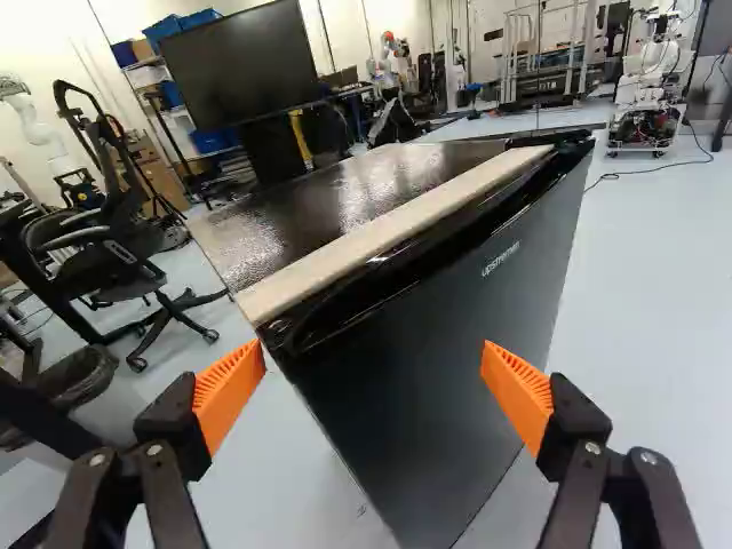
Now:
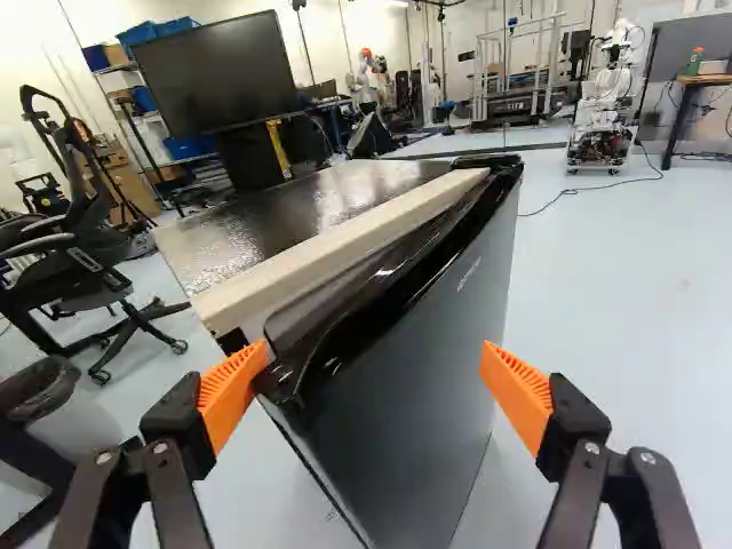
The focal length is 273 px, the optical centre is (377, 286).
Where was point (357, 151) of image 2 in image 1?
[379, 139]
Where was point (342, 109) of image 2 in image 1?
[363, 96]
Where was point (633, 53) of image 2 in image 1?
[682, 24]
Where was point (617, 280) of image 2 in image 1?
[665, 272]
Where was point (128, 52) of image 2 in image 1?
[155, 47]
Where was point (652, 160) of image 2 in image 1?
[701, 141]
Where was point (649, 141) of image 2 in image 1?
[697, 120]
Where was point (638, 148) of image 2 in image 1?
[686, 128]
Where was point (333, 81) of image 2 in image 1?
[354, 68]
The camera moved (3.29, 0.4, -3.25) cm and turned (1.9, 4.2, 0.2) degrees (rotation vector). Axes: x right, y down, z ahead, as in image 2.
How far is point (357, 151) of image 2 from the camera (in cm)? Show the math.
In image 1: (379, 139)
Lens distortion: small
Without the rotation = (379, 139) rotated by (-1.9, -4.2, -0.2) degrees = (359, 150)
Shift in x = 359 - 357 = 2 px, too small to triangulate
Depth ≈ 523.3 cm
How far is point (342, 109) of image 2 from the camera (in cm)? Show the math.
In image 1: (363, 96)
Lens distortion: small
Without the rotation = (363, 96) rotated by (-1.9, -4.2, -0.2) degrees = (343, 108)
Shift in x = 343 - 342 = 1 px, too small to triangulate
Depth ≈ 615.6 cm
